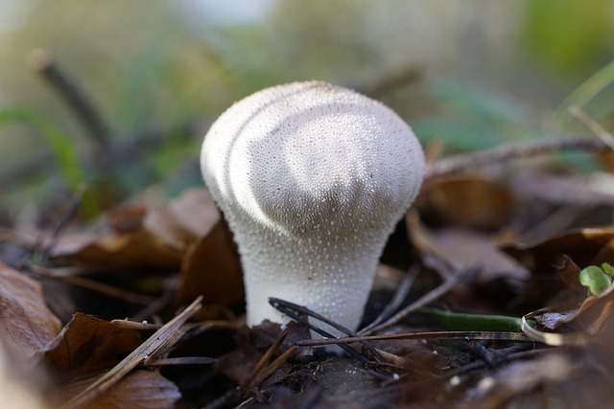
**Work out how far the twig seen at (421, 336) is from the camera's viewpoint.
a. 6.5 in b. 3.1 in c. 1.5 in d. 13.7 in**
a

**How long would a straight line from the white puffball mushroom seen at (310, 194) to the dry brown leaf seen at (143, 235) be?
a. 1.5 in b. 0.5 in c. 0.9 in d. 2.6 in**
d

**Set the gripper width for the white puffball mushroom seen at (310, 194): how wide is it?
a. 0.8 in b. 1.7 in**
b

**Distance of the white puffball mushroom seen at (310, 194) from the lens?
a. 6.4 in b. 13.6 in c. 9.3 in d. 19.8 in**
a

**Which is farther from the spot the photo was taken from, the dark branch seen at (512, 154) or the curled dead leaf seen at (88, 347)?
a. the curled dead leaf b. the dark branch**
b

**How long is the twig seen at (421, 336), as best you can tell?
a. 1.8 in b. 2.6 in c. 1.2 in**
a

